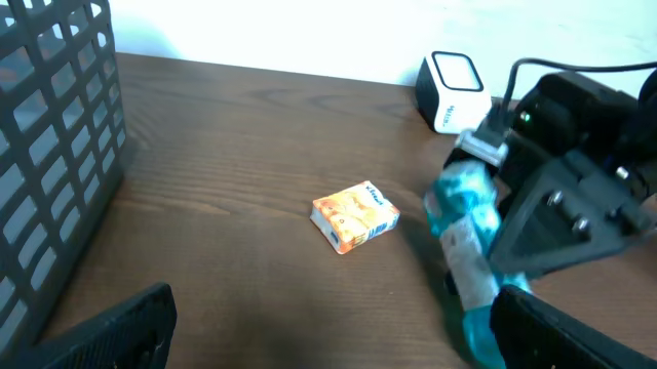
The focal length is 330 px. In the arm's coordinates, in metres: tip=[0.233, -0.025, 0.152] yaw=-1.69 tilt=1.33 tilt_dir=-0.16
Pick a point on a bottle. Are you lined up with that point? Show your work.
Bottle: at (467, 241)
Spot straight below the gripper: below the image
Offset right in the image ≈ 0.116 m
Offset up in the image ≈ 0.111 m
Image right, in the arm's axes = (cos(yaw), sin(yaw)) = (cos(-1.69), sin(-1.69)) = (-0.119, -0.993)
Image up, in the arm's axes = (-sin(yaw), cos(yaw)) = (0.993, -0.119)
Move = offset right · image right + offset up · image up = 0.116 · (-0.119, -0.993) + 0.111 · (0.993, -0.119) = (0.096, -0.128) m
Target = tip + move = (0.233, -0.025) + (0.096, -0.128) = (0.329, -0.153) m
Length of the move = √(0.096² + (-0.128)²) = 0.160 m
Lined up (within 0.02 m)? 0.160 ≥ 0.02, so no
